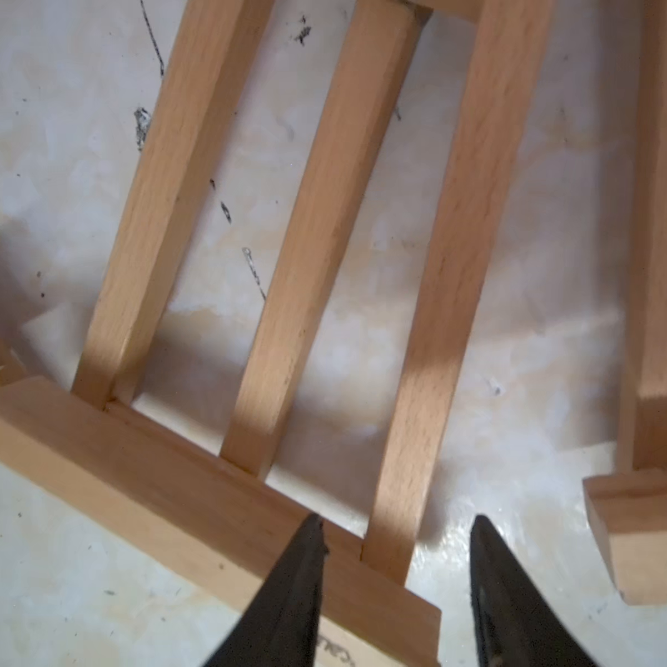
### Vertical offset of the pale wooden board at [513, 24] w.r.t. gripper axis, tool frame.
Moving 11.2 centimeters up aligns it.

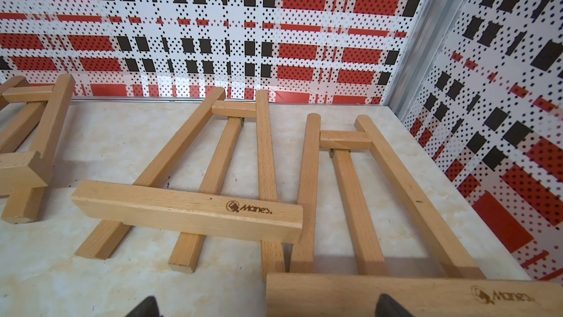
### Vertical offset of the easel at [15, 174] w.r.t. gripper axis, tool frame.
Moving 0.7 centimeters up aligns it.

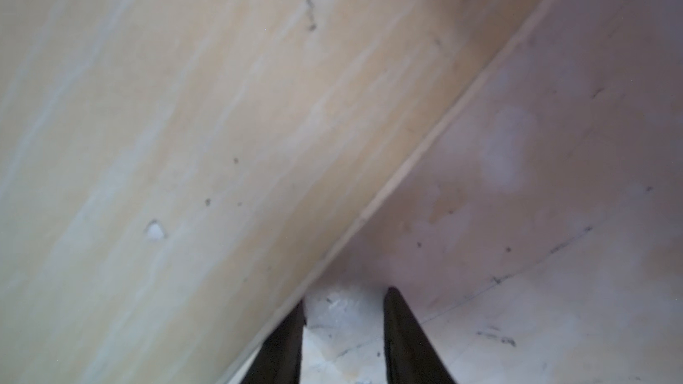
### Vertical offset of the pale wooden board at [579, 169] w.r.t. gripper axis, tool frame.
Moving 4.4 centimeters up aligns it.

